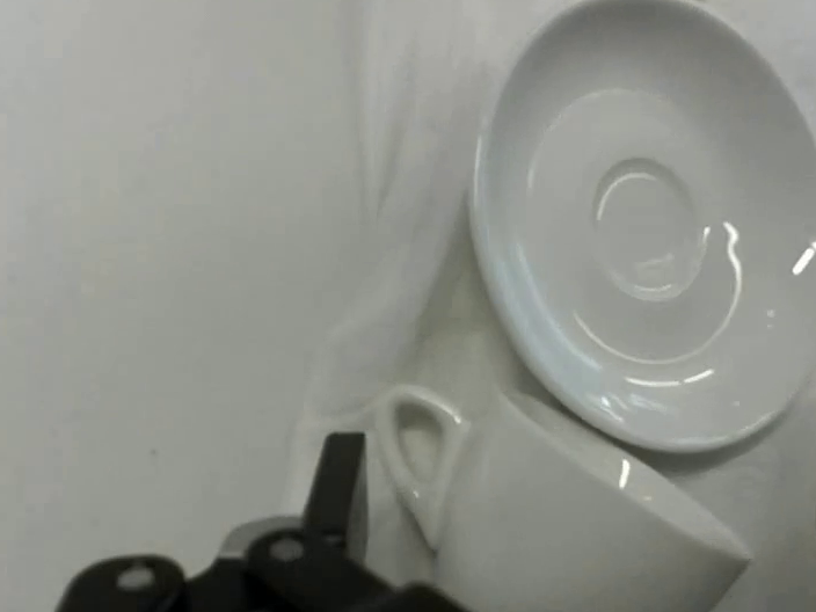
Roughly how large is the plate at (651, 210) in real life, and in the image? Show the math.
Physical size ≈ 11.7 cm
Edge pixels: (552, 19), (758, 429)
Apparent size = √((758 − 552)² + (429 − 19)²) = 459 px
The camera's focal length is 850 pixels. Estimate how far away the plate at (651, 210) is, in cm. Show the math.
Depth = focal length × physical size / apparent size = 850 × 11.7 / 459 = 21.7 cm
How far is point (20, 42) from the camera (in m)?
0.168
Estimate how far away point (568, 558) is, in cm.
17.2
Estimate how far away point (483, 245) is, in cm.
19.5
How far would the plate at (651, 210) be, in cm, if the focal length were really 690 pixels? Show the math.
Depth = focal length × physical size / apparent size = 690 × 11.7 / 459 = 17.6 cm
